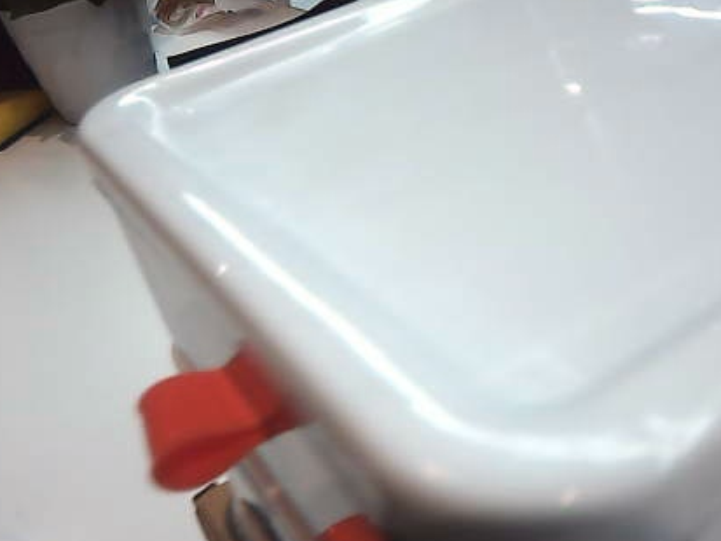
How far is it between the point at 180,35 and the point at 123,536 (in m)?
0.923

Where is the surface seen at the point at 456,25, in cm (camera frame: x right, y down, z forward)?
(1.8, -4.6, 15.2)

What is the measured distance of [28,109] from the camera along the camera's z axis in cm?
97.8

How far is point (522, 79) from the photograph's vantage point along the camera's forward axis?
0.430 feet

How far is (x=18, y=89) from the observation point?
101.8 centimetres

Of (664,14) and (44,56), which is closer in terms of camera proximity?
(664,14)

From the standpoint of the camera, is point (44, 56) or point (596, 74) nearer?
point (596, 74)

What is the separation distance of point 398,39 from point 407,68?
0.52 inches

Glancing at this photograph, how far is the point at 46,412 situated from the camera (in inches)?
19.43

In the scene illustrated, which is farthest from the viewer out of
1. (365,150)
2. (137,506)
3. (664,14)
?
(137,506)

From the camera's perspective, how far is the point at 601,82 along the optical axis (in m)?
0.126

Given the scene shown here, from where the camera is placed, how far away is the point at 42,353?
1.807 ft

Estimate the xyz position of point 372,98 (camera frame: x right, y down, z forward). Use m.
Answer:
(0.002, -0.028, 0.133)

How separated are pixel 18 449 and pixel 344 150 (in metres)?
0.419

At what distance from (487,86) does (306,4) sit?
1118 millimetres

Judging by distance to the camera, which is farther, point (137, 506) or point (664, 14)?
point (137, 506)

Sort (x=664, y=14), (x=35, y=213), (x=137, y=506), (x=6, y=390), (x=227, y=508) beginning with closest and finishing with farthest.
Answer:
(x=664, y=14)
(x=227, y=508)
(x=137, y=506)
(x=6, y=390)
(x=35, y=213)

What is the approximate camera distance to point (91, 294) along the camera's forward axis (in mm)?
606

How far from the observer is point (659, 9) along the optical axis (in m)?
0.146

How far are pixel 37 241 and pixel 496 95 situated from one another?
0.650 meters

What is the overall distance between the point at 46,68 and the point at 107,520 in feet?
2.117

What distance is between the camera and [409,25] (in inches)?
6.07

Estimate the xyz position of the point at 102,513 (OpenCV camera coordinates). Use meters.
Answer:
(-0.134, 0.127, 0.411)
